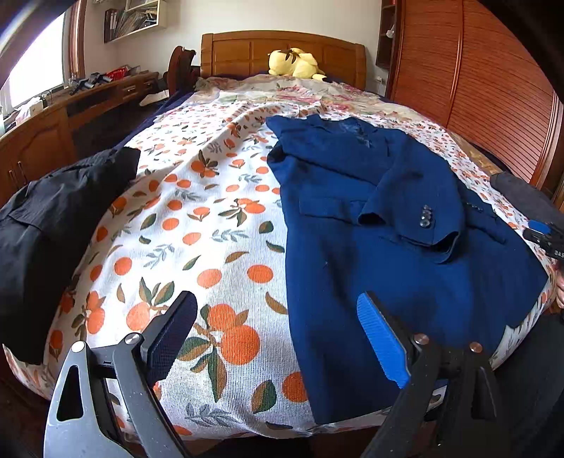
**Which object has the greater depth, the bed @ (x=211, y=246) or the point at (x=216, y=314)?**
bed @ (x=211, y=246)

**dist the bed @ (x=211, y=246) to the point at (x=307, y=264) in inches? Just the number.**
3.6

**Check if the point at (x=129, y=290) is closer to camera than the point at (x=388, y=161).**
yes

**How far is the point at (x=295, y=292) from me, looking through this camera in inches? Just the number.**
5.7

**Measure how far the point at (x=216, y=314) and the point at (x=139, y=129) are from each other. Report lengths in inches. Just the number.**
30.2

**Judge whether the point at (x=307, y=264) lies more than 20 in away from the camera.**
no

